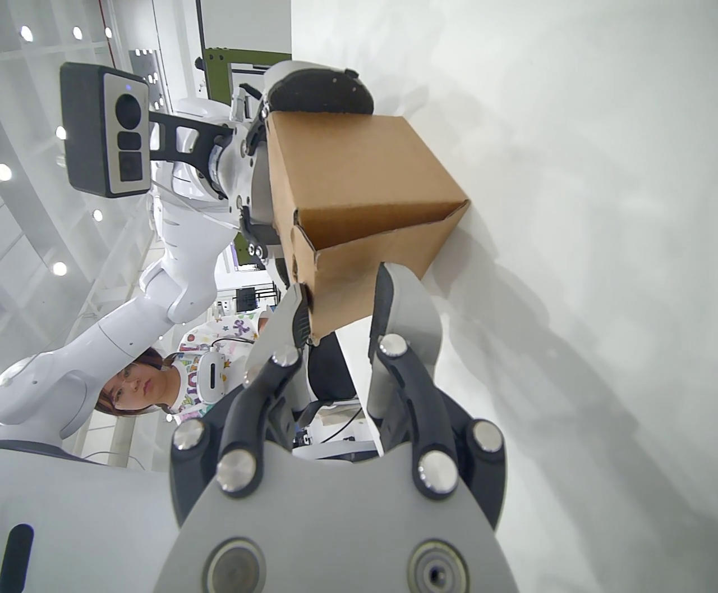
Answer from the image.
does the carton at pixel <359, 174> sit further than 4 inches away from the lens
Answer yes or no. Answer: Yes.
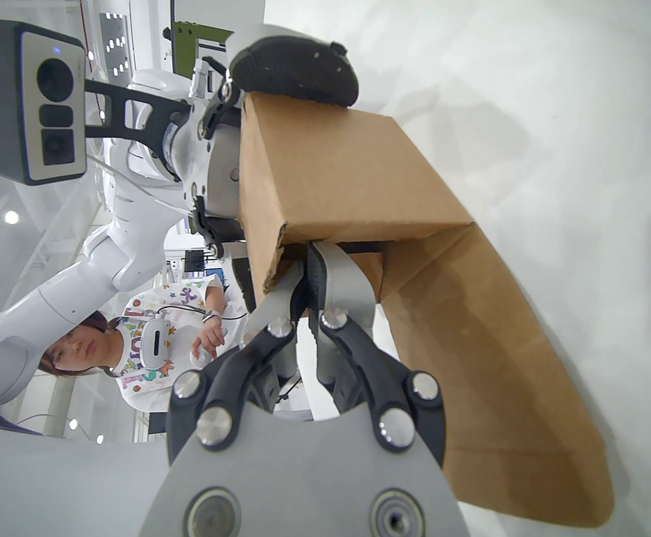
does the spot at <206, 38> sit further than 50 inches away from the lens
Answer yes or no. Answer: No.
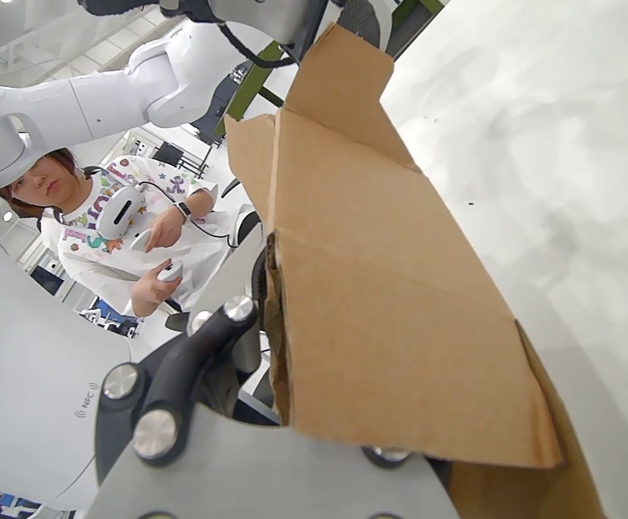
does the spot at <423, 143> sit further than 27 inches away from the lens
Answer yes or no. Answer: No.
